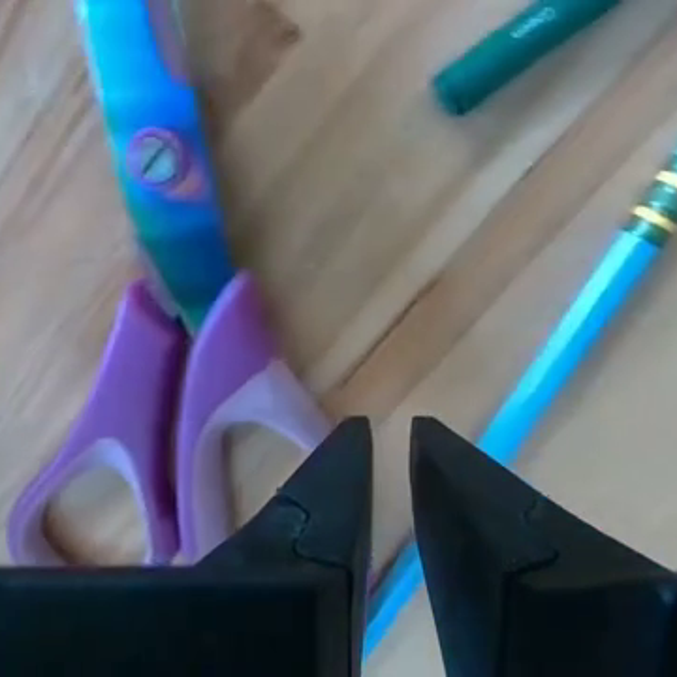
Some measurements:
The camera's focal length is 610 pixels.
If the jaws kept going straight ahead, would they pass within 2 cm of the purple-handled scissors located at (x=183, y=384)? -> No.
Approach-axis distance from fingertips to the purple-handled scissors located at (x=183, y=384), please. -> 2.5 cm.
